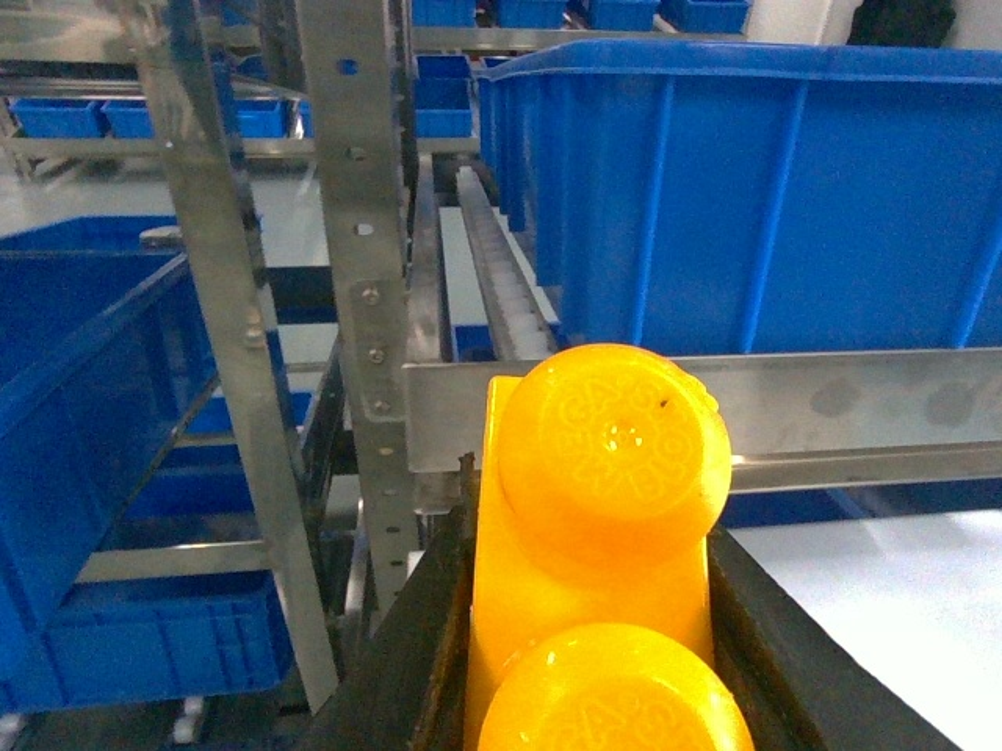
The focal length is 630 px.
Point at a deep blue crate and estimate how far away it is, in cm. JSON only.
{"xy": [725, 199], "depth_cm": 32.5}
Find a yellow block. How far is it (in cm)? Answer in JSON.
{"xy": [606, 481], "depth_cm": 6.9}
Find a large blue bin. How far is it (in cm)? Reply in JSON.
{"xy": [105, 360], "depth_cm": 52.8}
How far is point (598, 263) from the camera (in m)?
0.34
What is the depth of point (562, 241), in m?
0.37
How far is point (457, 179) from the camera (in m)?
1.03
